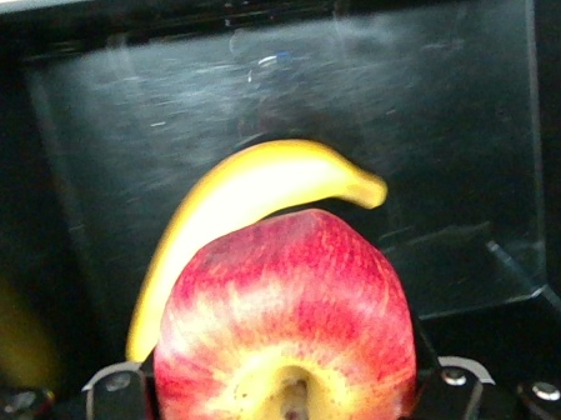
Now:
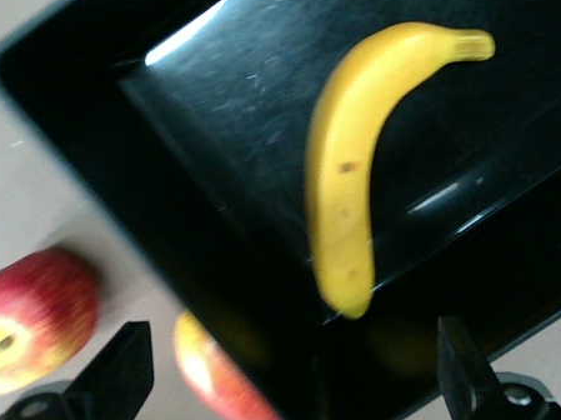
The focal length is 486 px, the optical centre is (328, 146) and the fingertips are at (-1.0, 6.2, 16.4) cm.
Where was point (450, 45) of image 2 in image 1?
[343, 182]
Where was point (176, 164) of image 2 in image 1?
[47, 170]
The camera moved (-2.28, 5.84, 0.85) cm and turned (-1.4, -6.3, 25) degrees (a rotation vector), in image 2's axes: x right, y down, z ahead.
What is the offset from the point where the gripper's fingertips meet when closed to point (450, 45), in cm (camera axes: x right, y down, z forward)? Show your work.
Match in image 1: (343, 182)
Lens distortion: small
With the camera's turn undone = (343, 182) rotated by (1.4, 6.3, -25) degrees = (407, 149)
Disparity in y = 149 − 45 = 104 px
Pixels from centre = 149 − 146 = 3 px
Depth = (focal length × move down − pixels from centre × move ahead) / disparity = (486 × 5.84 − 3 × 0.85) / 104 = (2838.24 − 2.55) / 104 = 2835.69 / 104 = 27.3 cm
Right of the camera = (x − centre x) × depth / focal length = (450 − 328) × 27.3 / 486 = 6.9 cm
Down from the camera = (y − centre y) × depth / focal length = (45 − 146) × 27.3 / 486 = -5.7 cm
Offset = (right, down, depth) − fingertips = (6.9, -5.7, 27.3) − (-1.0, 6.2, 16.4) = (7.9, -11.9, 10.9) cm
If I closed now, would that point be between the fingertips? no
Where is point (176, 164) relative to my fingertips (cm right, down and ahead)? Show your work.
Match in image 1: (47, 170)
Lens distortion: small
With the camera's turn undone = (47, 170) rotated by (1.4, 6.3, -25) degrees = (145, 257)
Disparity in y = 257 − 164 = 93 px
Pixels from centre = 257 − 146 = 111 px
Depth = (focal length × move down − pixels from centre × move ahead) / disparity = (486 × 5.84 − 111 × 0.85) / 93 = (2838.24 − 94.35) / 93 = 2743.89 / 93 = 29.5 cm
Right of the camera = (x − centre x) × depth / focal length = (176 − 328) × 29.5 / 486 = -9.2 cm
Down from the camera = (y − centre y) × depth / focal length = (164 − 146) × 29.5 / 486 = 1.1 cm
Offset = (right, down, depth) − fingertips = (-9.2, 1.1, 29.5) − (-1.0, 6.2, 16.4) = (-8.2, -5.1, 13.1) cm
If I closed now, would that point be between the fingertips? no
